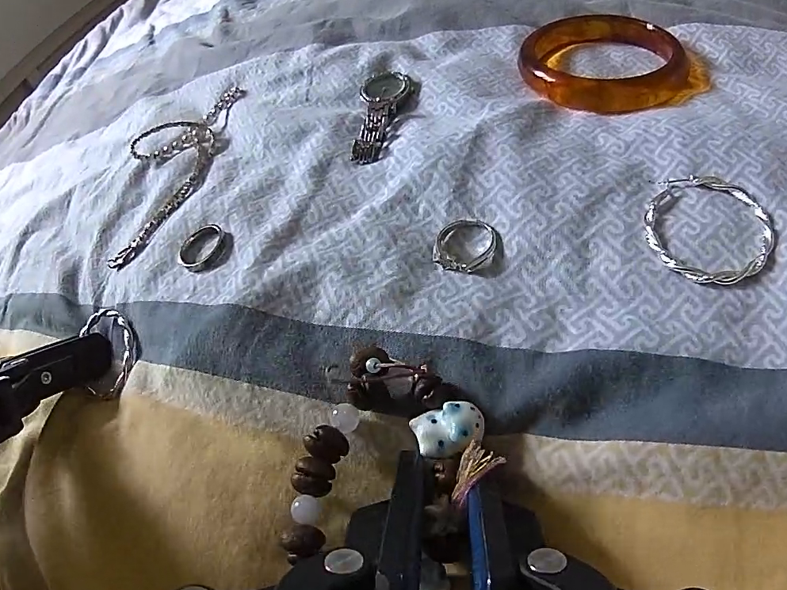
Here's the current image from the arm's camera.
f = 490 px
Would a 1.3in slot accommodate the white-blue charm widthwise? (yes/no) yes
